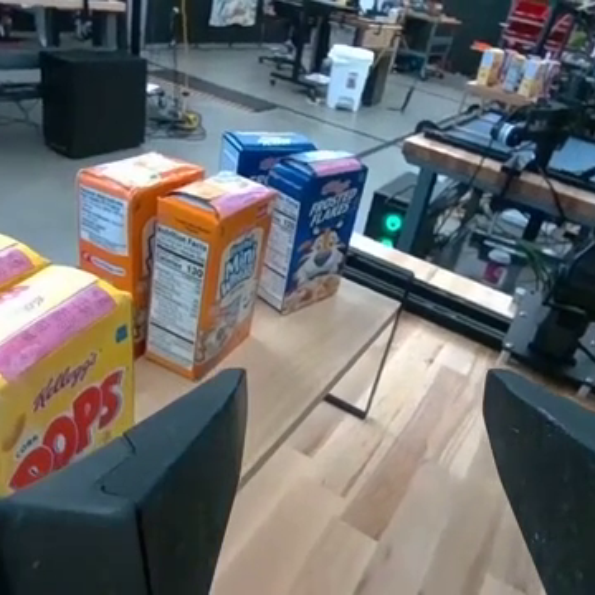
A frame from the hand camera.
> What distance is the orange box at x=215, y=215 from the camera at in centimetres? Number only.
29.8
> The yellow box at x=14, y=377 sits on which side of the fingers, left or right?
left
> Which direction, left or right, aligns the end effector with the blue box at x=318, y=176?
left
> am i left of the orange box at x=215, y=215
No.
> How far forward until the jaws are level with the blue box at x=318, y=176 in centimetres? Number only.
30.3
> How far in the gripper's pointing direction does the yellow box at x=14, y=377 lie beyond the fingertips in centimetres? Number only.
5.4
